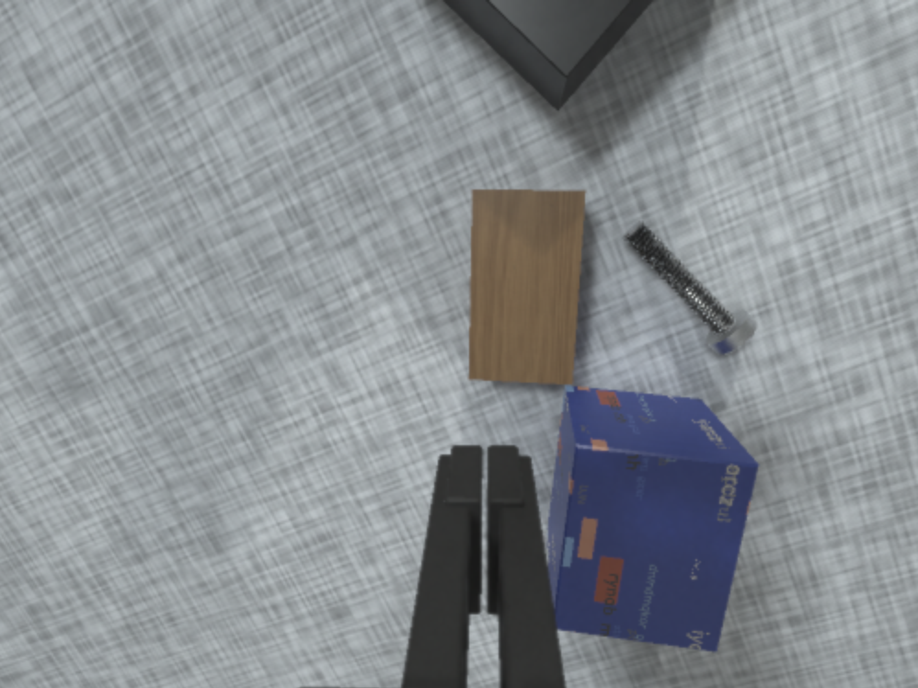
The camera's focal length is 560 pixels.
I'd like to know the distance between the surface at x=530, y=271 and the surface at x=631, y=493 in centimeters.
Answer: 8.4
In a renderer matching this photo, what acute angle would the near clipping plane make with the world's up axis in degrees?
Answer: 75
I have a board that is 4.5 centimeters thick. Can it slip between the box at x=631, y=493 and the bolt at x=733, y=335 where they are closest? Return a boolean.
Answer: false
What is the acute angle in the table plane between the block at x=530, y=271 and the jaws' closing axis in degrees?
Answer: 89
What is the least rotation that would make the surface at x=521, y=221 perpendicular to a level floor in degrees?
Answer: 90
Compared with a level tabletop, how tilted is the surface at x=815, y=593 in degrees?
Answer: 0
